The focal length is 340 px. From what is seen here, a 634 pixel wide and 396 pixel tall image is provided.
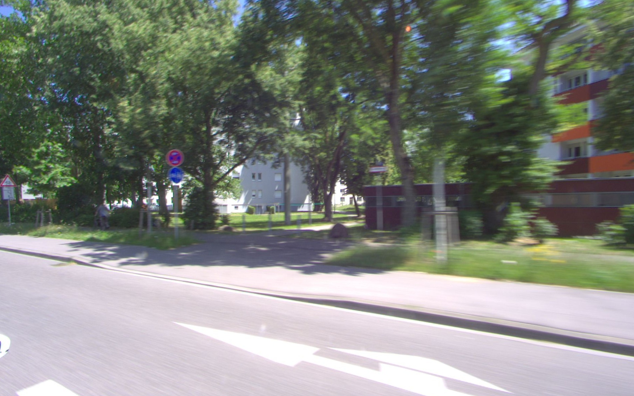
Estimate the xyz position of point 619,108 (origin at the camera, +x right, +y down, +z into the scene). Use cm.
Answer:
(1365, -389, 1574)

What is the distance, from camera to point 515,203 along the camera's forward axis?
12.3m

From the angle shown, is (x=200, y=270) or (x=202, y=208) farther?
(x=202, y=208)

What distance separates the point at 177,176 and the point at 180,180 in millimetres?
164

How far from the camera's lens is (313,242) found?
1268 cm

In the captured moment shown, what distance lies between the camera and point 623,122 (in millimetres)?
15892

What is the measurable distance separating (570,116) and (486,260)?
8.72 metres

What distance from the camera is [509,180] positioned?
1137 cm

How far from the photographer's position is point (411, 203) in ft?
43.4

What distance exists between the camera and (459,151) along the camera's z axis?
12739mm

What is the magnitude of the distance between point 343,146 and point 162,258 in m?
19.2

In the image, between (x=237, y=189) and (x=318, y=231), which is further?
(x=237, y=189)

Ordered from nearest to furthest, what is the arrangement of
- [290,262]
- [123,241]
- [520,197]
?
[290,262] < [520,197] < [123,241]

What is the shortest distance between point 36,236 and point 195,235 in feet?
26.1

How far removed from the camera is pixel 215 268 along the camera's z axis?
8301 mm

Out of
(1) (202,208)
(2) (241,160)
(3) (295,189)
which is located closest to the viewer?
(1) (202,208)

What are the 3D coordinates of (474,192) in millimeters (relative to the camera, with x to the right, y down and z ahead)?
(5717, -171, 12553)

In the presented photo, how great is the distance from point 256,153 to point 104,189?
12.7 m

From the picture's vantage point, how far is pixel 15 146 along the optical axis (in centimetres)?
2643

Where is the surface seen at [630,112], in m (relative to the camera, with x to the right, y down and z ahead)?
(14.81, -3.87, 16.46)

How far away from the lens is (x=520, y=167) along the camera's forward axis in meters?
11.5

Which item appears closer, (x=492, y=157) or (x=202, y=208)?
(x=492, y=157)

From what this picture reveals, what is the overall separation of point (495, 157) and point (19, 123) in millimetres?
28457
